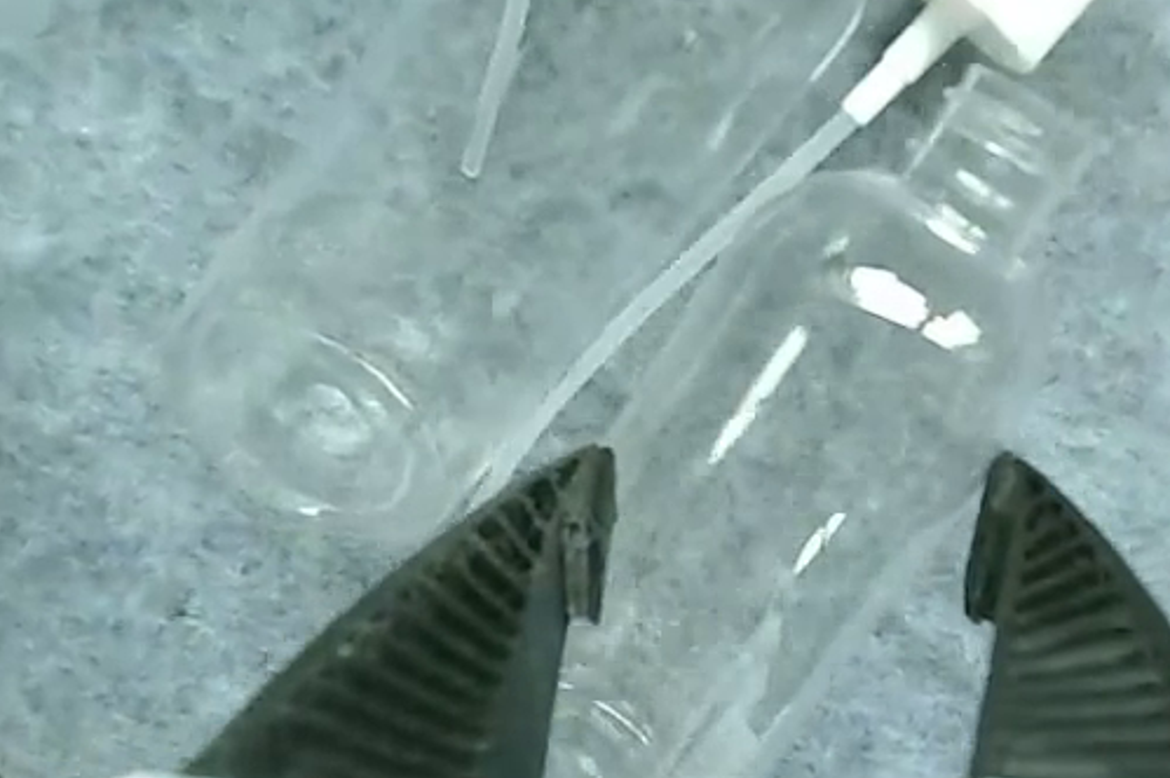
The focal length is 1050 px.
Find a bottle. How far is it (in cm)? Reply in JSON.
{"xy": [812, 422], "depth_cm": 15.0}
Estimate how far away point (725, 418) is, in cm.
15.1
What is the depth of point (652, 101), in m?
0.142
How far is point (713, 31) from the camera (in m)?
0.139
